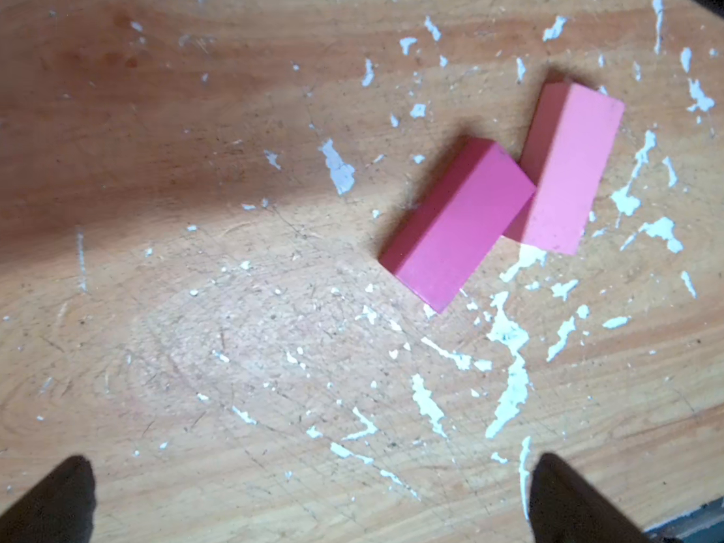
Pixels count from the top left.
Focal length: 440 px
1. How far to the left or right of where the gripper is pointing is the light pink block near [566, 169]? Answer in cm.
9.9 to the right
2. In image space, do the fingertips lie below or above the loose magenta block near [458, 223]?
Below
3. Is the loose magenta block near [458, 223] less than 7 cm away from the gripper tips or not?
No
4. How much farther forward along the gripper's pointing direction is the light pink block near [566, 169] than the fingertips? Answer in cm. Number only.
10.0
